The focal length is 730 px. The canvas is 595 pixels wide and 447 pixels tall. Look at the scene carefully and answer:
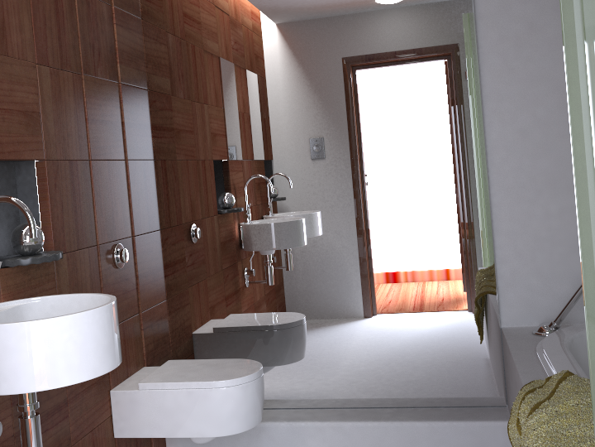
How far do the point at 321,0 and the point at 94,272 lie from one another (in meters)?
1.47

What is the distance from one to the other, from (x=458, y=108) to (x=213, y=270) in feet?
4.14

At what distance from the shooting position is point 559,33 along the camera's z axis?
294cm

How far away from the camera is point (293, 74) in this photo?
3.13 meters

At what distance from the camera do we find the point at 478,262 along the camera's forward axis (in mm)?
3055

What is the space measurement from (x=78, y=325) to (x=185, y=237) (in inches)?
60.6

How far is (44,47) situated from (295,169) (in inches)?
46.9

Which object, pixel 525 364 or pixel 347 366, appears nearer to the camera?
pixel 525 364

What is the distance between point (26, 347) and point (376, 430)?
1.73 m

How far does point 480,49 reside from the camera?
118 inches

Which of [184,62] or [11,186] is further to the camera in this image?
[184,62]

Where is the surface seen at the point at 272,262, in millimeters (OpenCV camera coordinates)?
(-111, 171, 3219)

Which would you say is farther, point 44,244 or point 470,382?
point 470,382

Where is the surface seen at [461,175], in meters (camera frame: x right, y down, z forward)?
(0.67, -0.20, 3.04)

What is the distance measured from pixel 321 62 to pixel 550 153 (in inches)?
39.5

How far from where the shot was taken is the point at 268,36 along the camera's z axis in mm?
3136

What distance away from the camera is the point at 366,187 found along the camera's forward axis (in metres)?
3.11

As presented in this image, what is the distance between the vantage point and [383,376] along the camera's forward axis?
10.4ft

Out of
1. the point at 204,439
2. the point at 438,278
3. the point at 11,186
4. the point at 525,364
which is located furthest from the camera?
the point at 438,278

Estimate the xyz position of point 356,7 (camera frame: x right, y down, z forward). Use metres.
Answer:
(0.25, -0.91, 3.06)

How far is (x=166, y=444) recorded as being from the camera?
3.21 meters

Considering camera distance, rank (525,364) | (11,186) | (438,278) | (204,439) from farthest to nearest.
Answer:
(438,278) → (204,439) → (525,364) → (11,186)

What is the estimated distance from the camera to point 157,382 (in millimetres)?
2695
